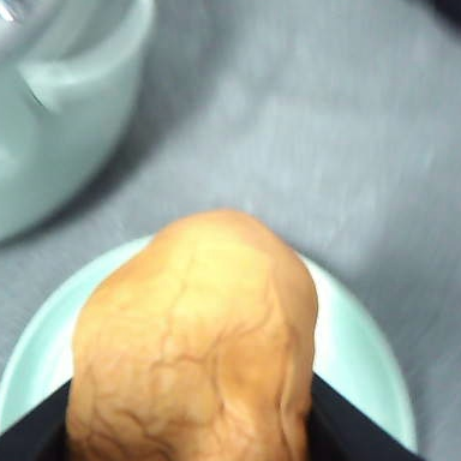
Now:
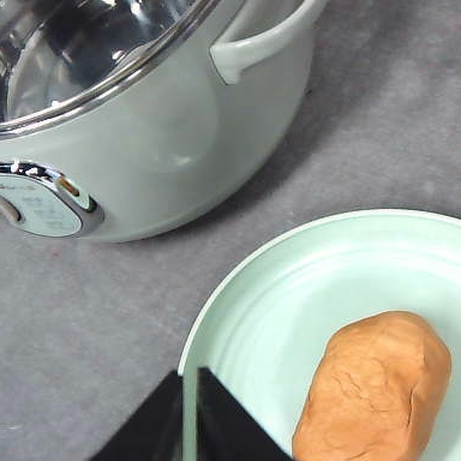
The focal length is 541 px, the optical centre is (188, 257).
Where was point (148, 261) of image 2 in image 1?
out of view
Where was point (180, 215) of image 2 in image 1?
out of view
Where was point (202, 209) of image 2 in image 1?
[24, 223]
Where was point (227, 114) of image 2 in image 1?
[45, 132]
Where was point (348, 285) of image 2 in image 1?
hidden
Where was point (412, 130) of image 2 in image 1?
[236, 146]
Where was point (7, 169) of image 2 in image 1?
out of view
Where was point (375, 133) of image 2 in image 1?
[202, 147]
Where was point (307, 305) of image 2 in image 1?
hidden
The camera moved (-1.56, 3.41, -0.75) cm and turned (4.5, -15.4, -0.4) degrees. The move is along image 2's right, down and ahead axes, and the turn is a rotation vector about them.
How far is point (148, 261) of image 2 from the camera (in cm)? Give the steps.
Same point in image 1: out of view, so can't triangulate
Estimated depth ≈ 35.9 cm
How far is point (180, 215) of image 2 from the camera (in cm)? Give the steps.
Same point in image 1: out of view, so can't triangulate
Estimated depth ≈ 31.7 cm
